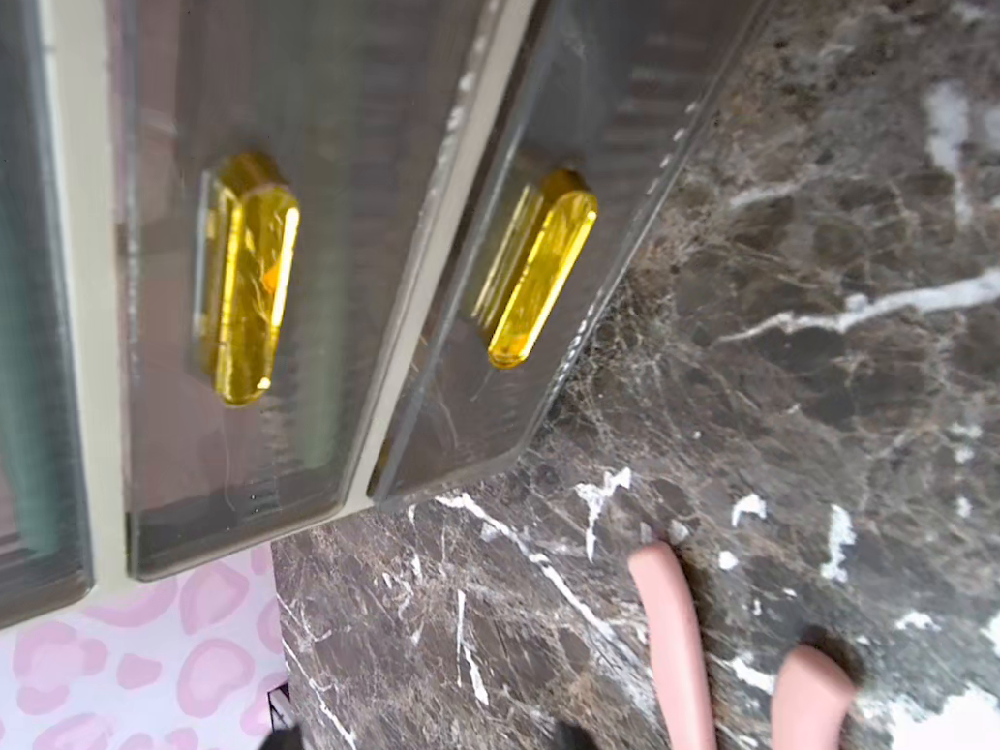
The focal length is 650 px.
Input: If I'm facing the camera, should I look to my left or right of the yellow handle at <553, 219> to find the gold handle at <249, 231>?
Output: Right
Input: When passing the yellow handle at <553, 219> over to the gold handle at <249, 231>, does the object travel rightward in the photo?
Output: No
